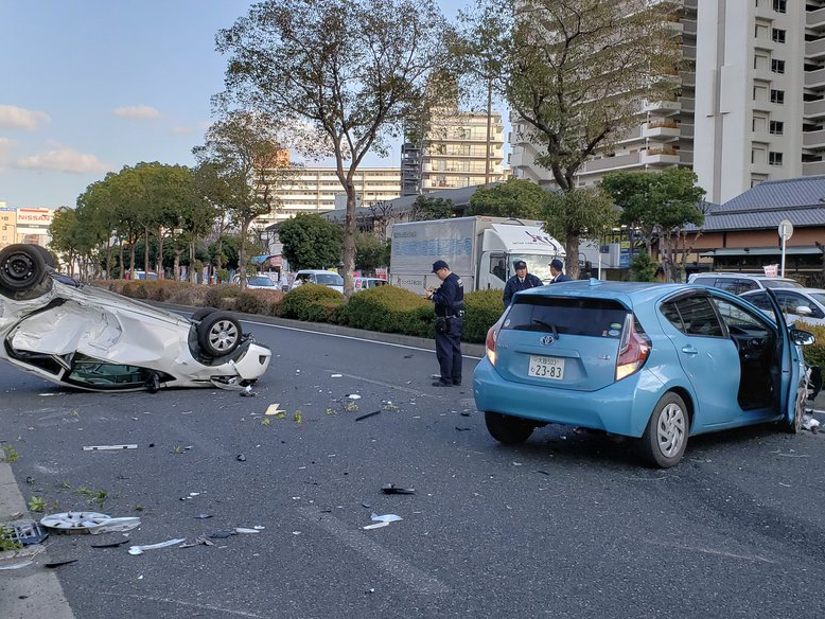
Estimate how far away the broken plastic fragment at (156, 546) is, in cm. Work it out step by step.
Edges: (127, 551), (184, 542)
Physical size ≈ 32.1 cm
Size in pixels = √((184 − 127)² + (551 − 542)²) = 58 px
Focal length ≈ 960 px
Depth = focal length × physical size / size in pixels = 960 × 32.1 / 58 = 531.3 cm
